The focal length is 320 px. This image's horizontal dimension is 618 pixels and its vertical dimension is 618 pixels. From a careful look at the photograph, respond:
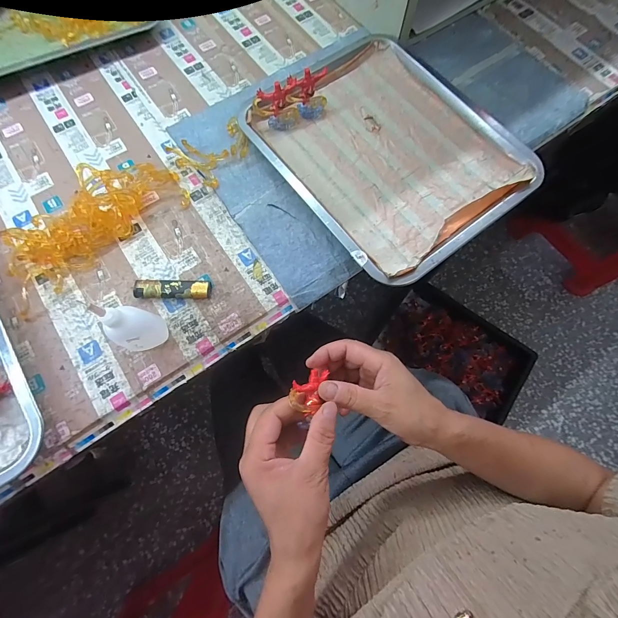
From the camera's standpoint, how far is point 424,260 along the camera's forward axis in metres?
0.339

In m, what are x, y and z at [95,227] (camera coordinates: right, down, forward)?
(-0.234, -0.089, 0.348)

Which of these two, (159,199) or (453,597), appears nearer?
(453,597)

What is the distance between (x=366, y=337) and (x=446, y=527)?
76.6 centimetres

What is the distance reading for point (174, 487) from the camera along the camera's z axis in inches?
36.24

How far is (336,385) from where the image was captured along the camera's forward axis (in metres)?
0.281

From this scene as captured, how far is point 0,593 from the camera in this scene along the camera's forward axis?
2.787 feet

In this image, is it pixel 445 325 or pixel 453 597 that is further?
pixel 445 325

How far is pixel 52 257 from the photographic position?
1.130ft

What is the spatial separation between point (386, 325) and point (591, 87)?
715 mm

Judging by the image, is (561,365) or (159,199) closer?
(159,199)

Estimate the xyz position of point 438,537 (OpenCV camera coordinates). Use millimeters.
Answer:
(117, 207, 288)

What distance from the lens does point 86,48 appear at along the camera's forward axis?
444 mm

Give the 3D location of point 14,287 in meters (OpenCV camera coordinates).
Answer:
(-0.314, -0.023, 0.340)

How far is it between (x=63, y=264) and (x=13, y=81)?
11.53 inches

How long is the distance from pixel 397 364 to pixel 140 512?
3.195 feet

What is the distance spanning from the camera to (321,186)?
1.269 feet

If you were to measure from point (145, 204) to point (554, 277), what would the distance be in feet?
4.162

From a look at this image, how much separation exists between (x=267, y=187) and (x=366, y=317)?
738mm

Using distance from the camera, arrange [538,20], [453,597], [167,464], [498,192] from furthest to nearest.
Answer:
[167,464] > [538,20] > [498,192] > [453,597]

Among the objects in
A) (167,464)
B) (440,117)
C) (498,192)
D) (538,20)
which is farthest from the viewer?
(167,464)

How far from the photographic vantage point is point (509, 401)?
936mm

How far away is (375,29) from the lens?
0.456 meters
